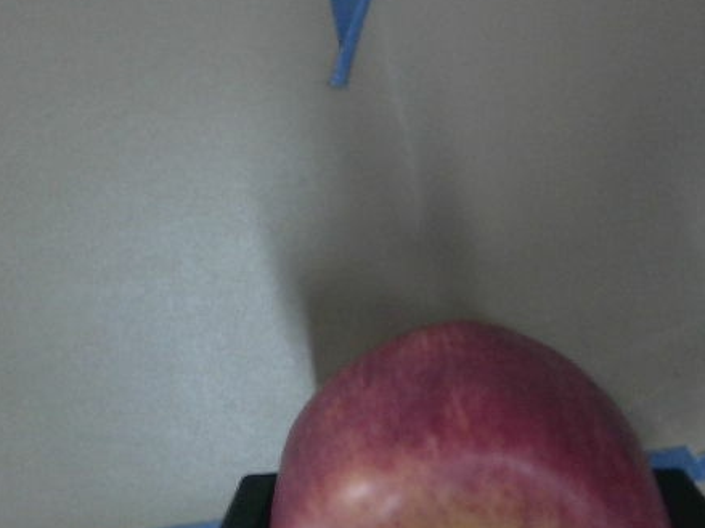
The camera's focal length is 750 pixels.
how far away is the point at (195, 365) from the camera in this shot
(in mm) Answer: It's about 175mm away.
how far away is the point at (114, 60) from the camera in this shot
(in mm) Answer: It's about 156mm away.
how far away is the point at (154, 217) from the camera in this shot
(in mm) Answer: It's about 165mm away.
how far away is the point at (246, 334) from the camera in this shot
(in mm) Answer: It's about 171mm away.
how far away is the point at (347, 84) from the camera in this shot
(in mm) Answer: It's about 152mm away.
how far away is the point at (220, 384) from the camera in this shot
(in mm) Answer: It's about 175mm away.
